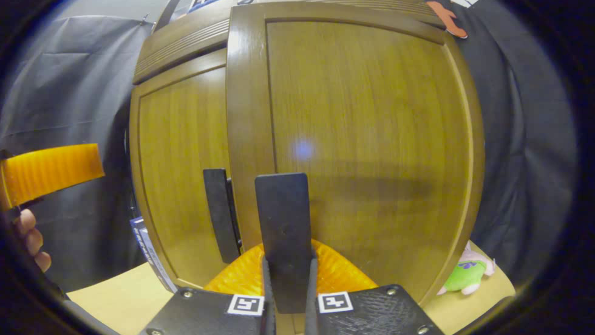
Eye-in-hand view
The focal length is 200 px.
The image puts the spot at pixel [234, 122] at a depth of 13.4 centimetres.
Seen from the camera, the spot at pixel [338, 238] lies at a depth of 14.8 centimetres.
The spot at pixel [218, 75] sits 21.9 centimetres from the camera.
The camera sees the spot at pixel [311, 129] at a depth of 14.1 centimetres.
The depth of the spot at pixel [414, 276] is 15.2 centimetres.
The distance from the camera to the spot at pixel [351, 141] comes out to 14.1 centimetres.
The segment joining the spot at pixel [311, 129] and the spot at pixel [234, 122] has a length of 5.8 centimetres.
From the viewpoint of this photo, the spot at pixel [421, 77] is 12.5 centimetres away.
